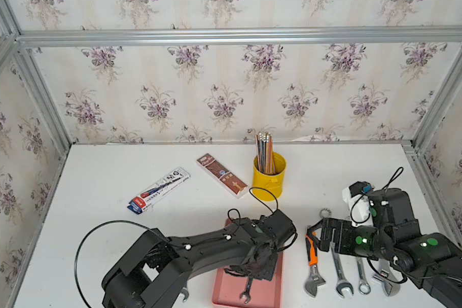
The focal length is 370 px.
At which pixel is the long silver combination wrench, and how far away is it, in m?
(344, 283), 0.918 m
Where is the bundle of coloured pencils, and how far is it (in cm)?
(267, 163), 103.3 cm
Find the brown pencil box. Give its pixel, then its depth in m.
(237, 187), 1.101 m
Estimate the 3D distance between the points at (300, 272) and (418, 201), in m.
0.441
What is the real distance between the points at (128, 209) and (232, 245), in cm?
52.9
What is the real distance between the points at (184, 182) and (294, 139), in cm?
41.2
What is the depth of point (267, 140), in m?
1.008
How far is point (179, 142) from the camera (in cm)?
126.2
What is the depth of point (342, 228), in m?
0.713
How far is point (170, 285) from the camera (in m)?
0.501
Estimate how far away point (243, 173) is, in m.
1.157
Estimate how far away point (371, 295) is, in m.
0.906
